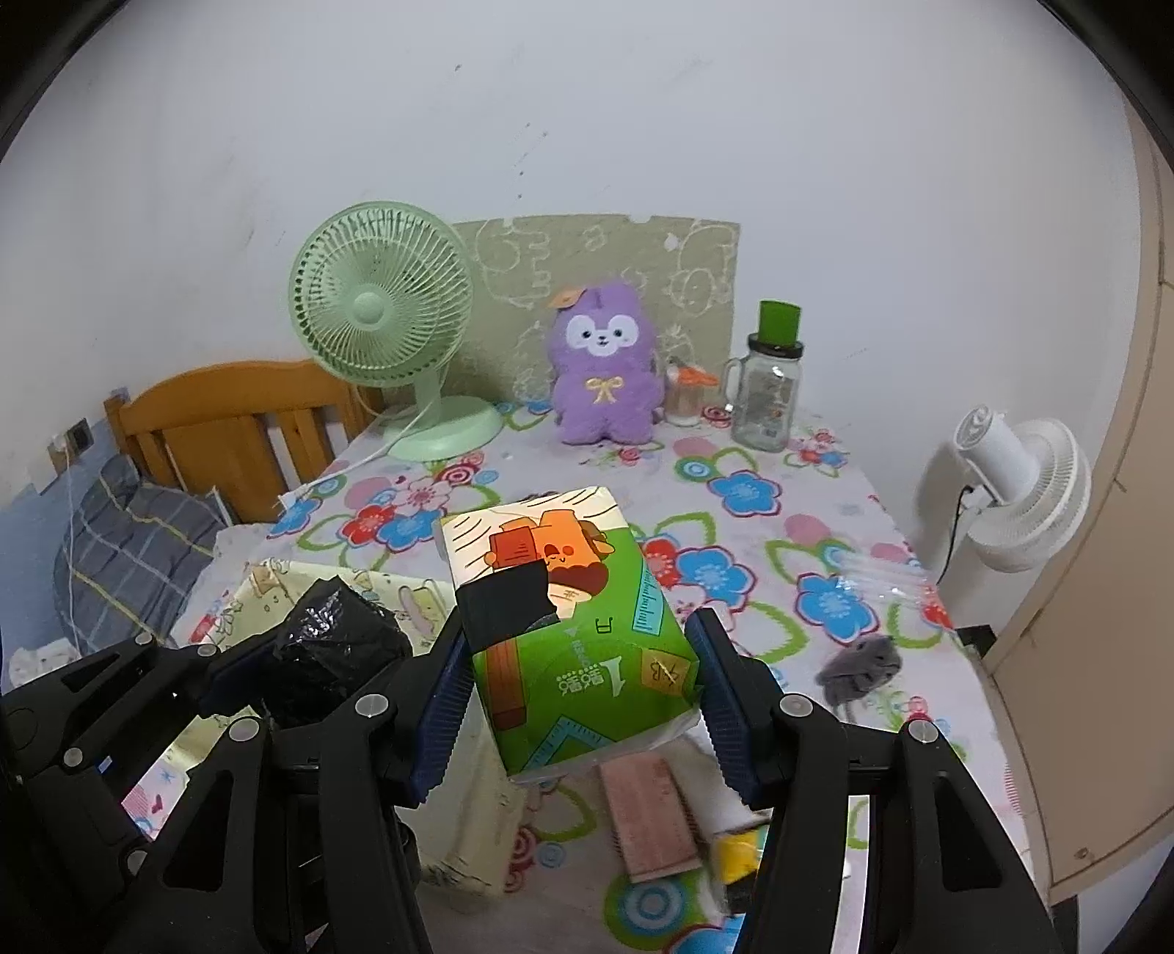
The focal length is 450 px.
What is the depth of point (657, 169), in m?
0.476
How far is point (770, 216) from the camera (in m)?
0.494
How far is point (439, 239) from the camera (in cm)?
37.8
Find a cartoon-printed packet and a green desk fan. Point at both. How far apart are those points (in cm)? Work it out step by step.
Cartoon-printed packet: pixel (585, 667), depth ≈ 9.5 cm
Green desk fan: pixel (381, 286), depth ≈ 38.2 cm
Offset in the image plane ≈ 32.3 cm
Depth offset = 38.2 − 9.5 = 28.7 cm
Distance = √(offset in the image plane² + depth offset²) = √(32.3² + 28.7²) = 43.2 cm
